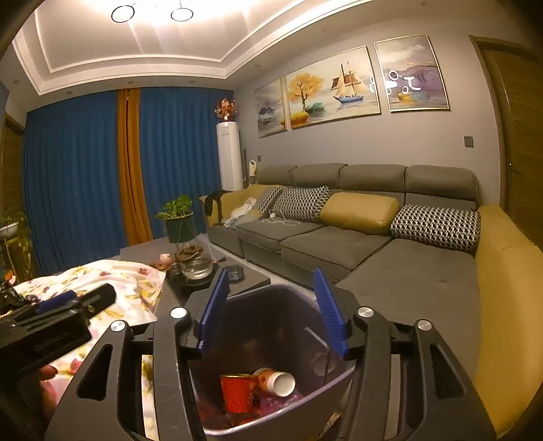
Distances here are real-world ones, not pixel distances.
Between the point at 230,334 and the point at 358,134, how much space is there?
205.9 centimetres

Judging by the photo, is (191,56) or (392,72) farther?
(191,56)

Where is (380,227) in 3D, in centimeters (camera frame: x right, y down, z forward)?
(76.7, 3.8, 132.2)

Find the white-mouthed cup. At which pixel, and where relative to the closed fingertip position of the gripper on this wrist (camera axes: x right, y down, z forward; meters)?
(278, 382), offset (0.015, 0.283, 0.197)

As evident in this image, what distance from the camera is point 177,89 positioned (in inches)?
102.25

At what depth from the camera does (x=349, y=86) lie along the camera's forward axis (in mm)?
1716

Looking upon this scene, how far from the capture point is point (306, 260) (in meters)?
1.341

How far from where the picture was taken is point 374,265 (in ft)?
3.164

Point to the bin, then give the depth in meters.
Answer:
(302, 326), 0.328 meters

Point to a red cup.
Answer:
(238, 394)

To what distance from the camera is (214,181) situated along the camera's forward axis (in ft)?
10.601

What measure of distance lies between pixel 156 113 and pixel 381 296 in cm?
336.6

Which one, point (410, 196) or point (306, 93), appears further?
point (306, 93)

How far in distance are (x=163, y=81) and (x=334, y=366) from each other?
3.492 meters

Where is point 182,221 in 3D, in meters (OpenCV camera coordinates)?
(-0.494, 0.000, 1.099)

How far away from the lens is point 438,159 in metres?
1.280

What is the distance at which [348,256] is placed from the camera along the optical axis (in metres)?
1.154

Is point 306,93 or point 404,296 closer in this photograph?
point 404,296

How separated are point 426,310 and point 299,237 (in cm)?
105.4

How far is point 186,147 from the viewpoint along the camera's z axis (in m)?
2.867
